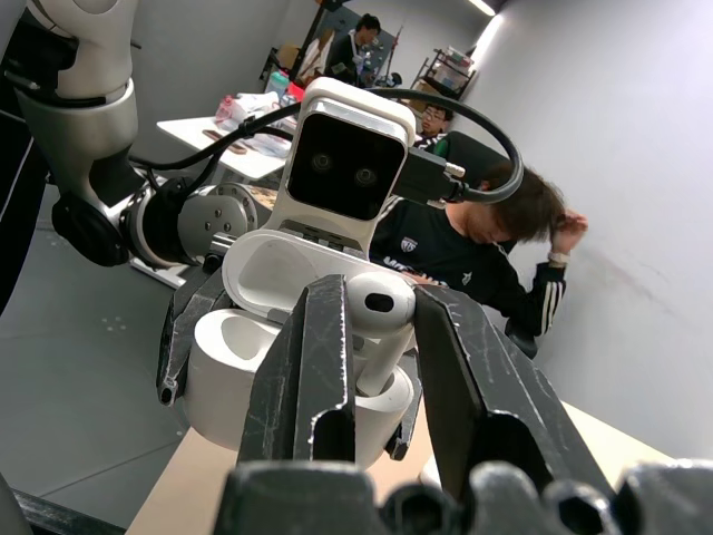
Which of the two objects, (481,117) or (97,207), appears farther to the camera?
(97,207)

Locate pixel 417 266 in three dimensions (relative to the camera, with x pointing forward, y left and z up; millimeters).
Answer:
(1185, -176, -1)

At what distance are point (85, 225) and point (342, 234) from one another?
0.229 metres

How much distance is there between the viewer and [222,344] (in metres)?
0.108

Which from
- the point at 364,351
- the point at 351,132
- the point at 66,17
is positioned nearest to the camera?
the point at 364,351

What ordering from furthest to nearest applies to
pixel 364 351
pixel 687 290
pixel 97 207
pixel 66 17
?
pixel 687 290
pixel 97 207
pixel 66 17
pixel 364 351

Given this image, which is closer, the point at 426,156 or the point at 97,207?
the point at 426,156

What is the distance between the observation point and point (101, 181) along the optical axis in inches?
11.93

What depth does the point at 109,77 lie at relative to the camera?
252 millimetres

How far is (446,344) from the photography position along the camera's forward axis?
2.93 inches

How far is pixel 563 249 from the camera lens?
3.633 feet

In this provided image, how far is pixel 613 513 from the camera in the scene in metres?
0.047

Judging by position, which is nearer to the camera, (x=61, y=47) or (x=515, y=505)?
(x=515, y=505)

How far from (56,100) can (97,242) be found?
0.347 ft

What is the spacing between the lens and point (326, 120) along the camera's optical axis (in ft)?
0.483

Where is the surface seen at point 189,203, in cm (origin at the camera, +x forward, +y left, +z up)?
(28.3, 10.4, 4.1)

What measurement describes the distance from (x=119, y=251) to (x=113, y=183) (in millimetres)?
50

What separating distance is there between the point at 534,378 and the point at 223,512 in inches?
1.82

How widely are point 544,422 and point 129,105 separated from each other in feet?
1.008

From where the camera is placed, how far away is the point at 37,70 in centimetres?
22.9

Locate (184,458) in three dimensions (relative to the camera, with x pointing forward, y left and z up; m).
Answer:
(0.302, 0.115, -0.133)

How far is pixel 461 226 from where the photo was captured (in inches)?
45.54

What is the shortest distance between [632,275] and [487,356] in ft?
3.972
